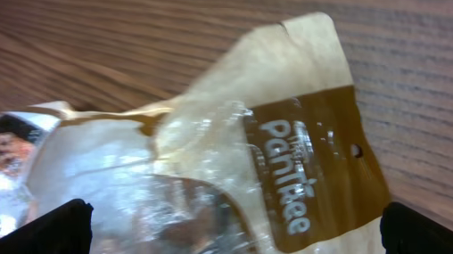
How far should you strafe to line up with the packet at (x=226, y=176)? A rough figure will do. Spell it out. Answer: left one centimetre
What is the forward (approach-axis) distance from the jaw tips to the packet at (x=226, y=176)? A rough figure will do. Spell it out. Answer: five centimetres
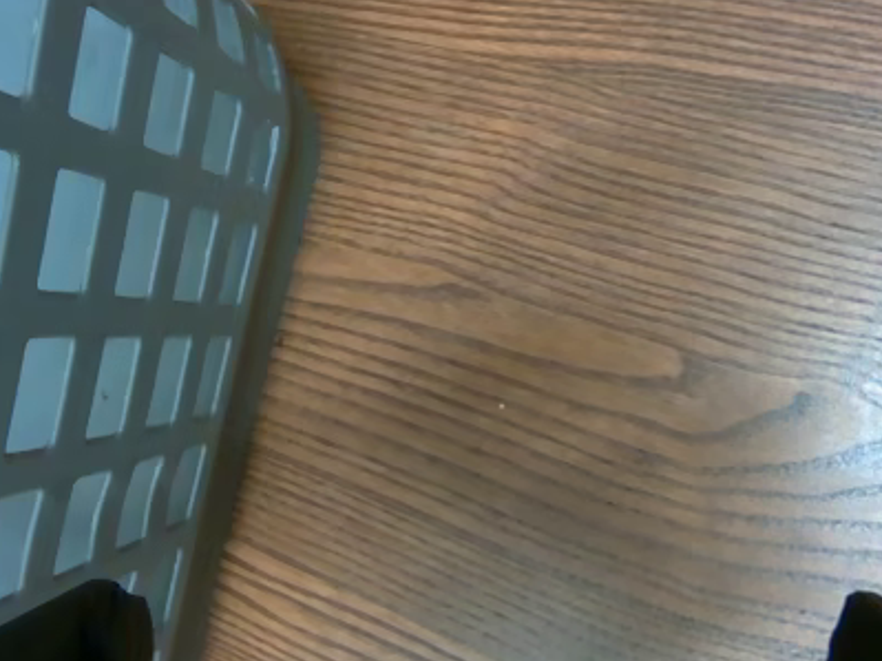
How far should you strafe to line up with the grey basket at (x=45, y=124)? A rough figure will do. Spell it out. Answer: left eight centimetres
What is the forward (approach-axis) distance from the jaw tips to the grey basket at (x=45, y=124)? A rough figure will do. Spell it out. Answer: seven centimetres
